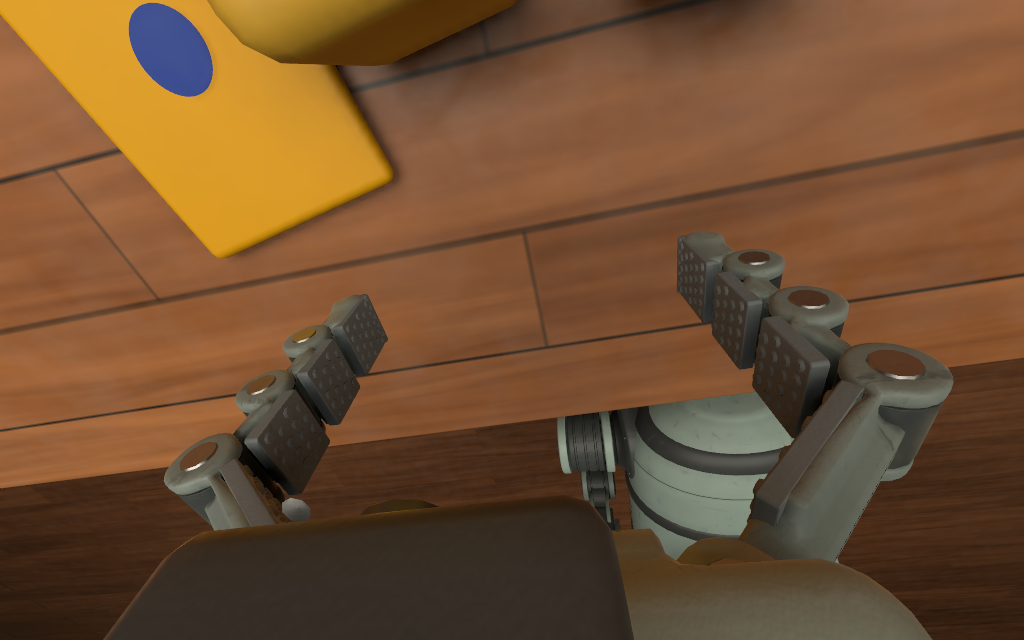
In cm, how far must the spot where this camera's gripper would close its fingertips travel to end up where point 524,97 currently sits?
11.3

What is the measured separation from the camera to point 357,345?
0.138m

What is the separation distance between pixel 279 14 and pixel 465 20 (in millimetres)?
82

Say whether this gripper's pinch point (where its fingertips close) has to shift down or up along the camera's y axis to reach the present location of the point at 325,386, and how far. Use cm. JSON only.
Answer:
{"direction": "down", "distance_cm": 3.1}

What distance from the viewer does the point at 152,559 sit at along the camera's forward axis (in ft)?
6.575

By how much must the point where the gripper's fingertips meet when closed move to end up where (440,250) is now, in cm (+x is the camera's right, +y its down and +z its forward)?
(-4.8, -3.3, 9.4)

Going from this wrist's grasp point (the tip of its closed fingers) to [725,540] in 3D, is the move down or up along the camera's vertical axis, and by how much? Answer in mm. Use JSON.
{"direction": "down", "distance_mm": 40}

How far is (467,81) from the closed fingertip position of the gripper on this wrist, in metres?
0.120

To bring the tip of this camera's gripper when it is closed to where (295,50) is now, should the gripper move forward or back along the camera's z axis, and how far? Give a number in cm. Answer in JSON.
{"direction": "back", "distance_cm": 4.5}

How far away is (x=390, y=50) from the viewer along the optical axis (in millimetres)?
149

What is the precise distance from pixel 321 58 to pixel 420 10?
33 millimetres

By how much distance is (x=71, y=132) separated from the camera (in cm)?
21.2

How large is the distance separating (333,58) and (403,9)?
0.110ft

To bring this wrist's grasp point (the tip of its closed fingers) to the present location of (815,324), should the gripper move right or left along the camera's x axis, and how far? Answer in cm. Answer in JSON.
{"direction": "right", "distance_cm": 6.3}

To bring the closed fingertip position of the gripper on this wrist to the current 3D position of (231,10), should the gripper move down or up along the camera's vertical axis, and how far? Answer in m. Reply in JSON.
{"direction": "up", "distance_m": 0.065}

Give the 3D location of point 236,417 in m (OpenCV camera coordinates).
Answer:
(-0.236, 0.083, 0.331)

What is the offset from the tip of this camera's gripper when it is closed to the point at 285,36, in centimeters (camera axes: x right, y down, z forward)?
(-6.2, -6.2, -4.9)

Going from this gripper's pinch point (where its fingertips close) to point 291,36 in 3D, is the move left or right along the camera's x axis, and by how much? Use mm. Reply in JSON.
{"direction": "left", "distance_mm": 60}

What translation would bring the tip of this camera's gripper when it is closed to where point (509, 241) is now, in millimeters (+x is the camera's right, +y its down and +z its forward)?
(-5, -37, 90)

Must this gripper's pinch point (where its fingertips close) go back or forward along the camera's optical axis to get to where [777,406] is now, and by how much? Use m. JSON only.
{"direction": "back", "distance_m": 0.061}
